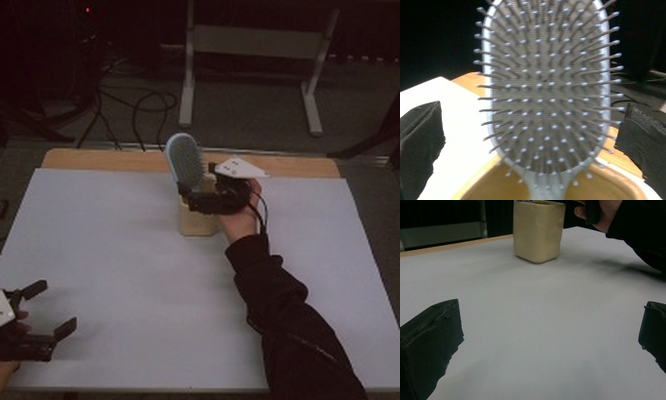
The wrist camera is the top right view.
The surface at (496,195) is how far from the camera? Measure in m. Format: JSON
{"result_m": 0.138}

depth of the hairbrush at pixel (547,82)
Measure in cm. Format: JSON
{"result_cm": 11.1}

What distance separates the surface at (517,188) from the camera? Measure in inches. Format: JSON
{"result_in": 6.2}

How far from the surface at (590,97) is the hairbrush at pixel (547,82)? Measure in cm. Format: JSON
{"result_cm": 2.3}

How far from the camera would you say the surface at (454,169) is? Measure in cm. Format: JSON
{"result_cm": 25.5}

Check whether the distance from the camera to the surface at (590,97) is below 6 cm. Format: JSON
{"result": false}

